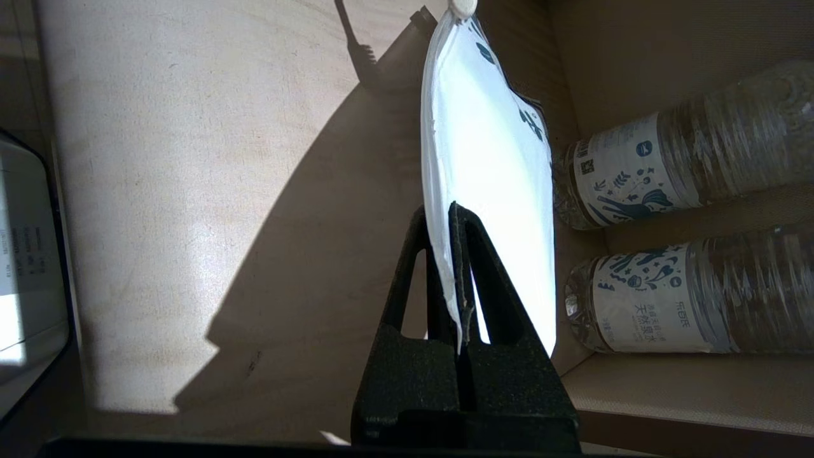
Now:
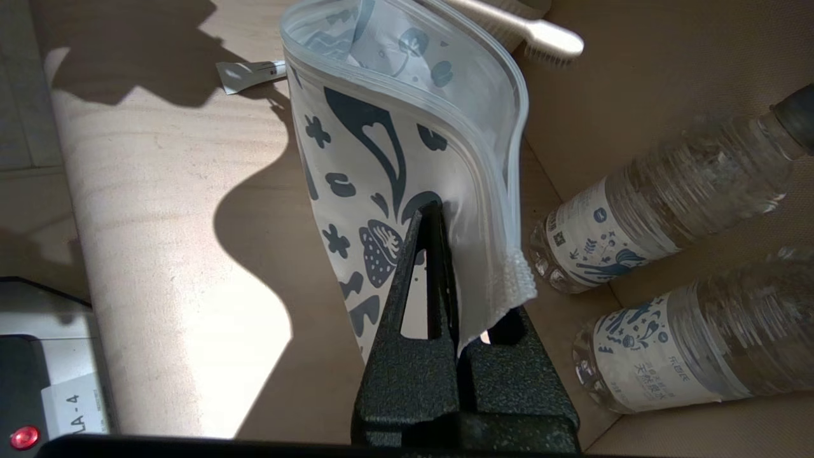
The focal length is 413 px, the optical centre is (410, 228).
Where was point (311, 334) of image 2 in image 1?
[327, 188]
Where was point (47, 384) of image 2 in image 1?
out of view
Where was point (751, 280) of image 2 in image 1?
[788, 242]
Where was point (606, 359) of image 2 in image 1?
[604, 295]
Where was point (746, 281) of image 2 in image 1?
[781, 242]
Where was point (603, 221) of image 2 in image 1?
[646, 155]
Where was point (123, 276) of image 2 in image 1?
[103, 42]
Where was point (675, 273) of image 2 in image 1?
[678, 231]
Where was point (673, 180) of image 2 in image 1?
[741, 125]
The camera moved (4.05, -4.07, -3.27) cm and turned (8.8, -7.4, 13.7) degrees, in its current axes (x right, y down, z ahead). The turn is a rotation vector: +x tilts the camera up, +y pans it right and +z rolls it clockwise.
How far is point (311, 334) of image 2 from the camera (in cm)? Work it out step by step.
In image 1: (327, 188)
Lens distortion: small
With the camera's turn undone = (327, 188) rotated by (-8.8, 7.4, -13.7) degrees = (382, 265)
Parallax in x = 382 - 311 = 71 px
Pixels from centre = 382 - 410 = -28 px
Depth = (focal length * move right - pixels from centre * move ahead) / parallax = (413 * 4.05 - (-28) * (-3.27)) / 71 = (1672.65 - 91.56) / 71 = 1581.09 / 71 = 22.3 cm
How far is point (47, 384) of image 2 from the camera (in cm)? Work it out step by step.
In image 1: out of view, so can't triangulate
Depth by eye ≈ 54.8 cm
